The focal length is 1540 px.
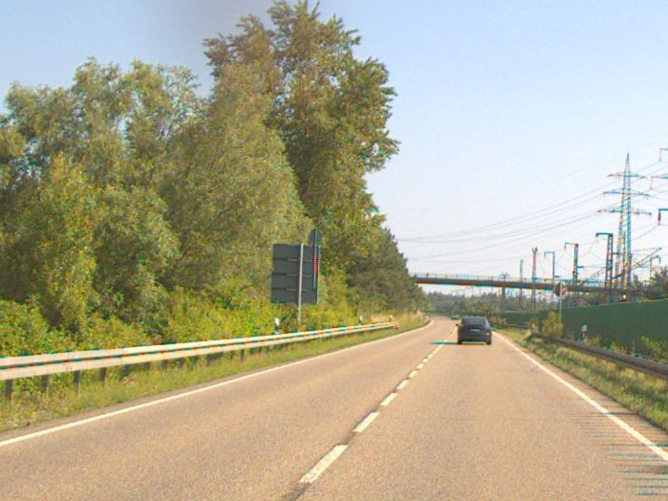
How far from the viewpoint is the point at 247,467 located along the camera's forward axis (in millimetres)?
15269

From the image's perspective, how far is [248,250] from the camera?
66548 mm

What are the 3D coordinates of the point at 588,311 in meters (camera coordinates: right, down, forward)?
(8.72, 1.98, 52.43)

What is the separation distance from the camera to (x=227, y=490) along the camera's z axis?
13.3 m

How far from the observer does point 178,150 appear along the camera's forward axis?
6925cm

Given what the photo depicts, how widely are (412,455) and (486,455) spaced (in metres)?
0.82

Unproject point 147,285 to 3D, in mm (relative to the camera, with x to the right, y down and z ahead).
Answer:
(-7220, 1318, 61538)

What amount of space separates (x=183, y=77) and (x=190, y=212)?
6223mm

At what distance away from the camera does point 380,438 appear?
18.9m

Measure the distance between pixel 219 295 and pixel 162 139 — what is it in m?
11.0

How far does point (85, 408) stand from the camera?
78.6ft

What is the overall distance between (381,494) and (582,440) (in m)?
6.57

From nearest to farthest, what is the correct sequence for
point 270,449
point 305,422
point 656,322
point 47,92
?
point 270,449 → point 305,422 → point 656,322 → point 47,92

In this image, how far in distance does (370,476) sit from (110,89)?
5075 cm

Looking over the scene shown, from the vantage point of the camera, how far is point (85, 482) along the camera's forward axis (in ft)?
45.4

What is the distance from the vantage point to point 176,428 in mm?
19949

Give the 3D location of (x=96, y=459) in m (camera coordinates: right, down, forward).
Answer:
(-2.39, 2.02, 15.98)

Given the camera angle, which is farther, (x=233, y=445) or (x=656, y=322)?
(x=656, y=322)

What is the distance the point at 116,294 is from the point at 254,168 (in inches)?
427

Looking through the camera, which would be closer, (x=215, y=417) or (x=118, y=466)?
(x=118, y=466)

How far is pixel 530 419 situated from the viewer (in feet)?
74.9

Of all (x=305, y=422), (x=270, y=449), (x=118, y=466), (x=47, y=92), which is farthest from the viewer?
(x=47, y=92)

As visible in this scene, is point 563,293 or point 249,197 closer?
point 249,197
